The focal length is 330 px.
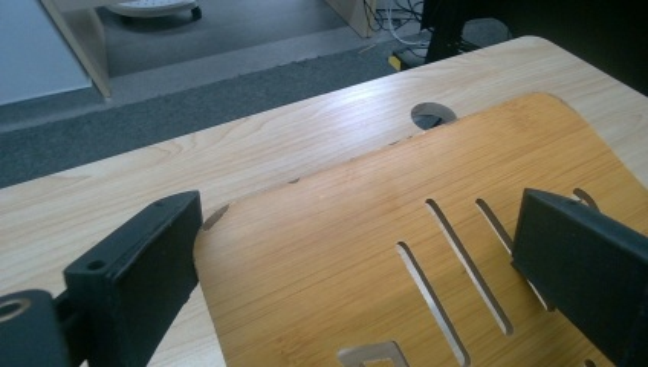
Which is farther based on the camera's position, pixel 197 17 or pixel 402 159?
pixel 197 17

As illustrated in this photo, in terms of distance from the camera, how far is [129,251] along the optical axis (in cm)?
6.1

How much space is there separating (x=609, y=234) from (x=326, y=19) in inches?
71.84

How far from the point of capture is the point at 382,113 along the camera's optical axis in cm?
35.5

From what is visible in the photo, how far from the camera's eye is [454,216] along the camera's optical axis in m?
0.090

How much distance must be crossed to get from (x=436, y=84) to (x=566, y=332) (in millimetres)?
350

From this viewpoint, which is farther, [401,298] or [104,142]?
[104,142]

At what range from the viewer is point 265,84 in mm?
1339

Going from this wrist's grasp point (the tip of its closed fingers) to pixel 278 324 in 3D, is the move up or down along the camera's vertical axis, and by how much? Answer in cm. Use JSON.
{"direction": "down", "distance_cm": 2.5}

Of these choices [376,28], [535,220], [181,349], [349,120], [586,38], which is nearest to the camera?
[535,220]

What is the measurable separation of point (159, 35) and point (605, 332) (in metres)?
1.852

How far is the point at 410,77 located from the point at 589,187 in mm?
326

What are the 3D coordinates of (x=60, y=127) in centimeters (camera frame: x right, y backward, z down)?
(-94.6, -117.4, -19.8)

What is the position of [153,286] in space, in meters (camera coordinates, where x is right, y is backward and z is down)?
(-0.034, -0.066, 0.021)

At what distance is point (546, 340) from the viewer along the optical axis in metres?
0.081

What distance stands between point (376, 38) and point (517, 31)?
0.589 metres

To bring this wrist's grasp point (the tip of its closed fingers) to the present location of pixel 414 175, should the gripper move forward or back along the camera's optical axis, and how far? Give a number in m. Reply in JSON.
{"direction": "back", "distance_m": 0.020}

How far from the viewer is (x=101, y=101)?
1.261 m

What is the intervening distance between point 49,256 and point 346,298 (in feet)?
0.900

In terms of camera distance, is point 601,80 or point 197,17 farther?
point 197,17

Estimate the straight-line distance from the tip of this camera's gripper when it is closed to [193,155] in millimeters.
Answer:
244

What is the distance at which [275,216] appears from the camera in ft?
0.280

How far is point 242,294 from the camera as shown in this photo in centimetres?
7.7

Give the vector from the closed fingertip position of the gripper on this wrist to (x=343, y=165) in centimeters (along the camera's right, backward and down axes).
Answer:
(-0.5, 2.0, -1.2)

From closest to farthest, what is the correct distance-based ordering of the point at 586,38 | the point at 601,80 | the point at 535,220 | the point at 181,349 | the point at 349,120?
the point at 535,220 < the point at 181,349 < the point at 349,120 < the point at 601,80 < the point at 586,38

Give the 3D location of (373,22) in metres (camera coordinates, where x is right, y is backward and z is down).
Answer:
(0.224, -1.523, -0.742)

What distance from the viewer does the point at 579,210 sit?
0.070m
